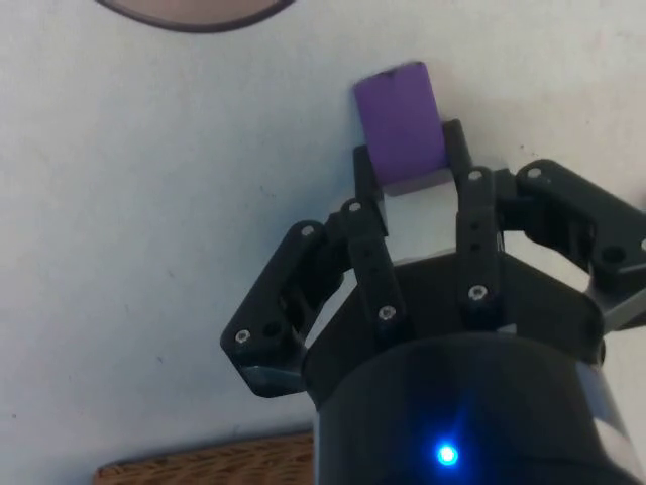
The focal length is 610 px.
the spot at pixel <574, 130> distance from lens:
0.258 metres.
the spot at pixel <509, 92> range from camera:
0.246 metres.
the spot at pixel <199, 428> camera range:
0.400 metres.
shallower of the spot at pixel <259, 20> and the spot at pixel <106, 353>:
The spot at pixel <259, 20>.
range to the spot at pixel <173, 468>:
0.401 metres.
